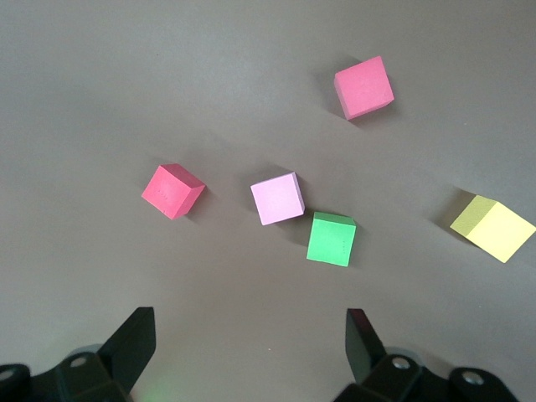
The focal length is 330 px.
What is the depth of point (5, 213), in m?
0.61
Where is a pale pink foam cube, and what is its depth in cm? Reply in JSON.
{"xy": [277, 198], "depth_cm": 46.4}
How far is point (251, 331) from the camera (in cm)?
57.4
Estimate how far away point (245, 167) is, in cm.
52.7
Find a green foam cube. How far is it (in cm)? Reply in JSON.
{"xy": [332, 238], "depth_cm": 46.2}
